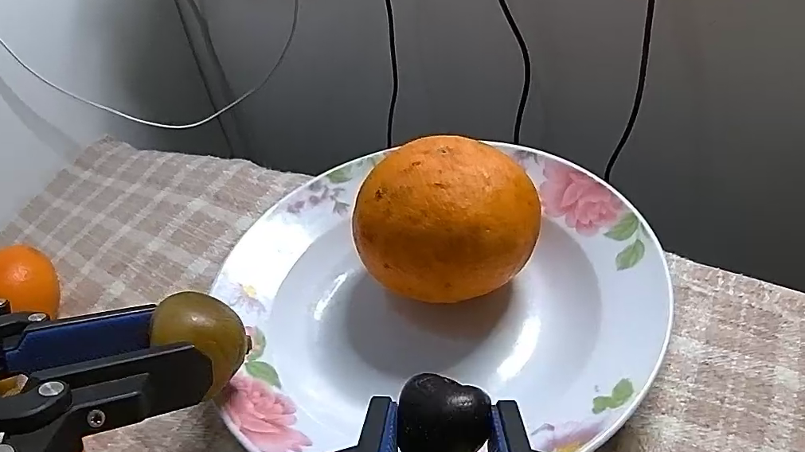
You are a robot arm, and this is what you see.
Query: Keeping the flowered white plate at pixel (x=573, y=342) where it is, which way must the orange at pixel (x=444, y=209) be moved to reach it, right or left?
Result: right
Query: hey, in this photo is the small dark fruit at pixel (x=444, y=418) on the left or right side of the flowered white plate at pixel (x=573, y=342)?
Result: left
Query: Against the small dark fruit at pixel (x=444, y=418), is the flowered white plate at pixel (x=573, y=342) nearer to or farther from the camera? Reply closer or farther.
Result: farther
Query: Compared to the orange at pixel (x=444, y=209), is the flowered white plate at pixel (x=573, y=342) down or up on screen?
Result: down
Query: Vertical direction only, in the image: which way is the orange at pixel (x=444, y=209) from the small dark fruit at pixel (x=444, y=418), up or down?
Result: up
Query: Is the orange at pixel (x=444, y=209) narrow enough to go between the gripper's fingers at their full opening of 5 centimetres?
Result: no
